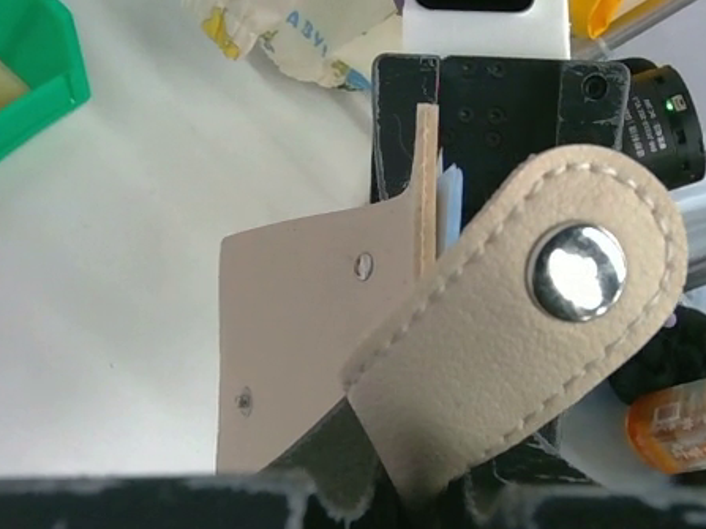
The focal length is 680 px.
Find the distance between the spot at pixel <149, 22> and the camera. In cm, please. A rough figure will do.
Around 60 centimetres.
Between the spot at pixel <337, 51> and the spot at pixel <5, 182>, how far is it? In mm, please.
I'd say 267 millimetres.
